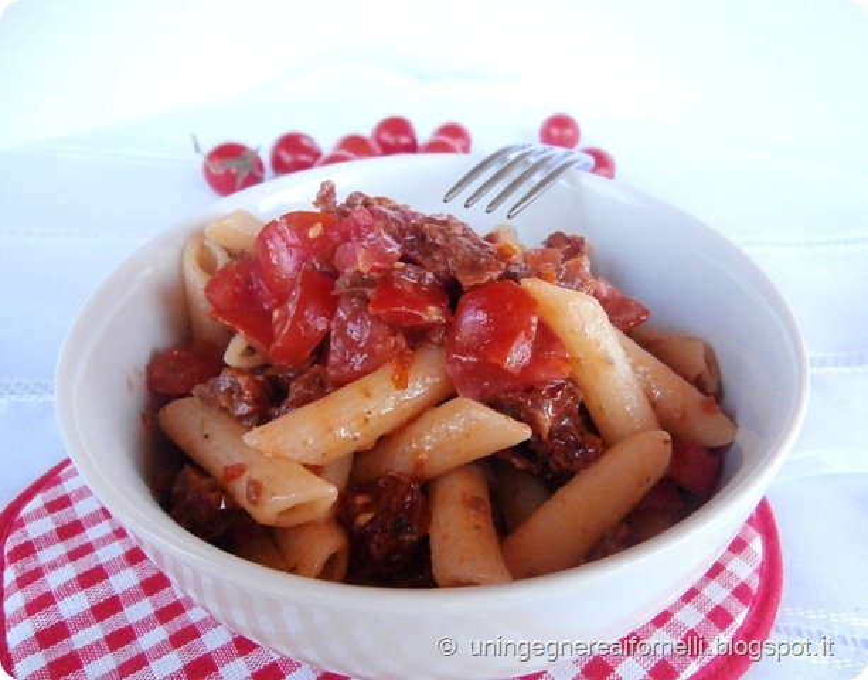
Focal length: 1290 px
1. Along the viewing direction, how far away is the metal fork (centimeters)? Return JSON.
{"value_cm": 34.8}
2. Distance from camera: which is greater, the cherry tomato on vine @ (231, 167) or the pasta with tomato sauce @ (422, 403)? Return JSON.
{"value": "cherry tomato on vine"}
3. What's nearer the camera in this picture, the surface at (375, 259) or the surface at (545, 180)? Return JSON.
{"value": "surface at (375, 259)"}
4. How far is the single penne tube @ (356, 412) from where the picture was taken (centimeters)? Return JSON.
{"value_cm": 27.5}
5. Find the depth of the surface at (579, 281). (in centimeters) Return JSON.
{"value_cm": 29.7}
